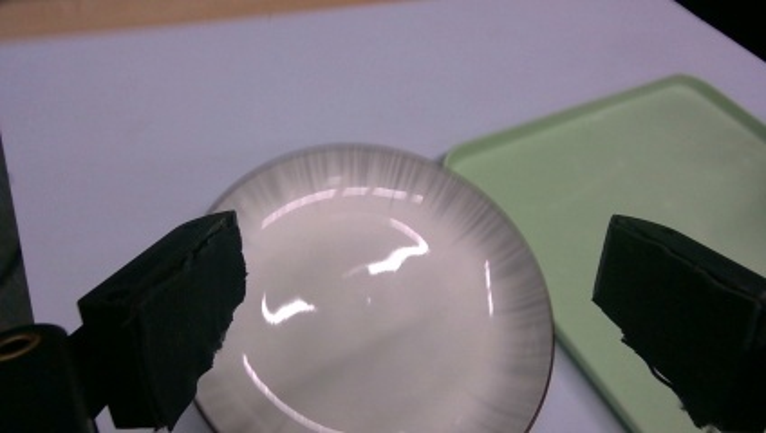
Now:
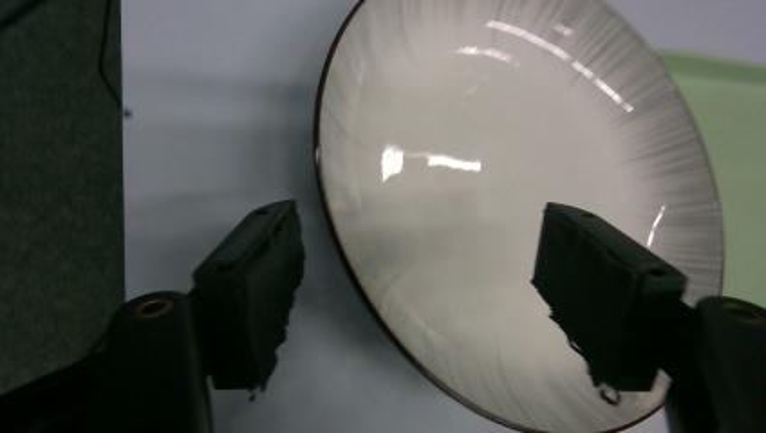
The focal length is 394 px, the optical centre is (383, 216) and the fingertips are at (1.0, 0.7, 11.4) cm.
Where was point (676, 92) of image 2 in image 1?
[462, 181]
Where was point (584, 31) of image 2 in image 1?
[379, 170]
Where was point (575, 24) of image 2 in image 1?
[370, 169]
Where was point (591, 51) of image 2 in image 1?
[392, 179]
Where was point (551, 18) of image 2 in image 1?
[352, 173]
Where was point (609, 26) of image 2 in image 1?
[393, 160]
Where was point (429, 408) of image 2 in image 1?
out of view
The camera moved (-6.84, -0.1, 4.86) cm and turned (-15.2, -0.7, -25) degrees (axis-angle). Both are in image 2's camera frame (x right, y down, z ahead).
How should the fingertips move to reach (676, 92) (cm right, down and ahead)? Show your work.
Match in image 1: (462, 181)
Lens distortion: small
With the camera's turn undone = (462, 181) rotated by (15.2, 0.7, 25) degrees = (502, 115)
Disparity in x = 502 − 676 = -174 px
Pixels from centre = 502 − 383 = 119 px
Depth = (focal length × move right − pixels from centre × move ahead) ÷ disparity = (394 × (-6.84) − 119 × 4.86) ÷ (-174) = (-2694.96 − 578.34) ÷ (-174) = -3273.3 ÷ (-174) = 18.8 cm
Right of the camera ≈ 14.2 cm
Down from the camera ≈ -6.0 cm
From the fingertips = (right, down, depth) − fingertips = (14.2, -6.0, 18.8) − (1.0, 0.7, 11.4) = (13.2, -6.7, 7.4) cm
Would the fingertips close on that exact spot? no
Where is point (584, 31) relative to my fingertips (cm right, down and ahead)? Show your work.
Match in image 1: (379, 170)
Lens distortion: small
With the camera's turn undone = (379, 170) rotated by (15.2, 0.7, 25) degrees = (428, 65)
Disparity in x = 428 − 584 = -156 px
Pixels from centre = 428 − 383 = 45 px
Depth = (focal length × move right − pixels from centre × move ahead) ÷ disparity = (394 × (-6.84) − 45 × 4.86) ÷ (-156) = (-2694.96 − 218.7) ÷ (-156) = -2913.66 ÷ (-156) = 18.7 cm
Right of the camera ≈ 9.7 cm
Down from the camera ≈ -8.9 cm
From the fingertips = (right, down, depth) − fingertips = (9.7, -8.9, 18.7) − (1.0, 0.7, 11.4) = (8.7, -9.6, 7.3) cm
Would the fingertips close on that exact spot? no
